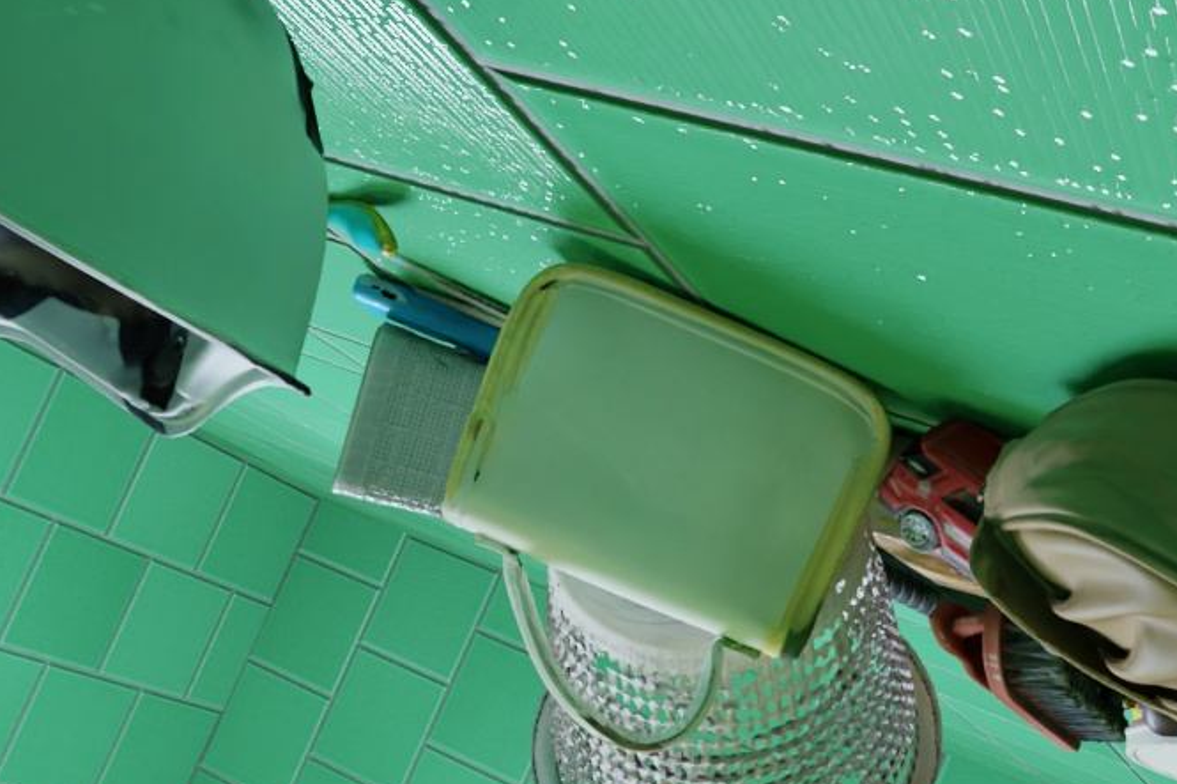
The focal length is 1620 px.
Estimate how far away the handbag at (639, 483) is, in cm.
67.6
